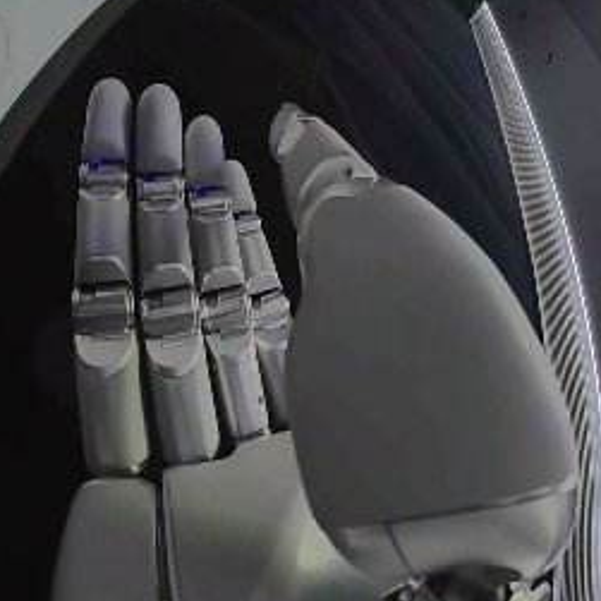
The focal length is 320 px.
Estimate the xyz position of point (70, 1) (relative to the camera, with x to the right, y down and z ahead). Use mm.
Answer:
(-214, -202, 195)

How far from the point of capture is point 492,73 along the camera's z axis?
1866 millimetres

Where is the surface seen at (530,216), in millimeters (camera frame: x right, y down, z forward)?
(1183, -312, 1374)

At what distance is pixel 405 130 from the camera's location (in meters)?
0.980

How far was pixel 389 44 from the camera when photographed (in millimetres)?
1103

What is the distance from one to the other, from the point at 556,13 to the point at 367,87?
1759mm

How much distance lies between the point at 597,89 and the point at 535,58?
1.938ft

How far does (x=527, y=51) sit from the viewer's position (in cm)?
156.0

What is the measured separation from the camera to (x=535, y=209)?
1.356 meters

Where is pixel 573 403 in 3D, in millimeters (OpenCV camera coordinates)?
(1078, 378, 1002)

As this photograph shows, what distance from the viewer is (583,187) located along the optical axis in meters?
1.148

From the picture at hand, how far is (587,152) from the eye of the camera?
1127mm

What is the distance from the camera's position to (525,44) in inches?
62.53

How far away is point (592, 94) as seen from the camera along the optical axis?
3.603 ft

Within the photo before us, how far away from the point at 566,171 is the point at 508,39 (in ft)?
3.860

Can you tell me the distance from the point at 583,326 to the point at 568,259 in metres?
0.275
